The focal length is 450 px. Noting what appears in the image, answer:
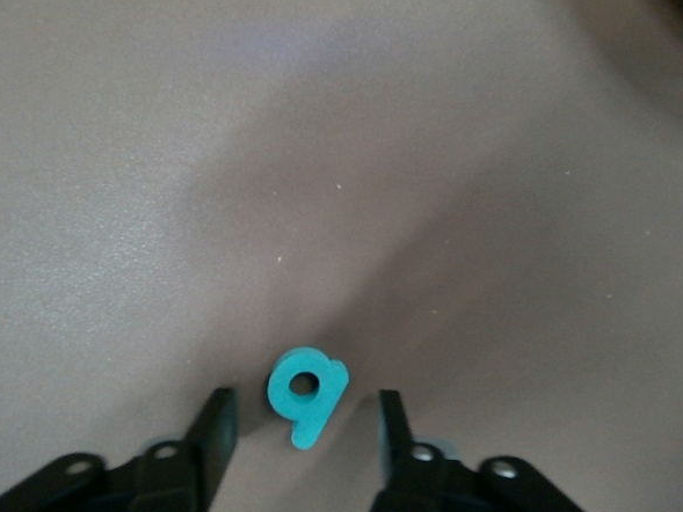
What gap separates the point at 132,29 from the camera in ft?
0.453

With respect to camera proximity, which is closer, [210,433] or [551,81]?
[210,433]

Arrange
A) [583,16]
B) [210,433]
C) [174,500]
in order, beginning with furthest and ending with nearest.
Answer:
[583,16] > [210,433] > [174,500]

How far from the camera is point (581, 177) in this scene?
0.521 ft

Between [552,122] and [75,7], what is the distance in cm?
15.9

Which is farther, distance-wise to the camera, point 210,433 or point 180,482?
point 210,433

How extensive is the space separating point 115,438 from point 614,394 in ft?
0.604

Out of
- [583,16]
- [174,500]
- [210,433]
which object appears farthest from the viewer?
[583,16]

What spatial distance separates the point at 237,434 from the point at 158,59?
0.423ft

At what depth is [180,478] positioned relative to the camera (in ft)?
0.345

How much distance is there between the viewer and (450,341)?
162mm

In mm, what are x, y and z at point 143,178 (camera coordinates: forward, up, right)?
(144, 25, -64)

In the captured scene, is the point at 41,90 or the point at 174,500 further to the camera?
the point at 41,90

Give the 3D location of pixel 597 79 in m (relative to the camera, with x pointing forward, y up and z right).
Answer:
(0.154, 0.061, 0.089)

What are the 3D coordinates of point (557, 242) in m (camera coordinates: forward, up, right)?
(0.161, 0.005, 0.078)

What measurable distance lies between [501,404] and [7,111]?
0.195m

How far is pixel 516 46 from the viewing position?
0.493 feet

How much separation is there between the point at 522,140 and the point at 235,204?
101 mm

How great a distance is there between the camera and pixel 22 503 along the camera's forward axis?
9.6 centimetres

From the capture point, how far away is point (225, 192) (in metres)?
0.147

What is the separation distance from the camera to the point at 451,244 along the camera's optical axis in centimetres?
15.7

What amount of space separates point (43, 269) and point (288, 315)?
81 mm

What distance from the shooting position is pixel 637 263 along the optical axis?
0.165 m
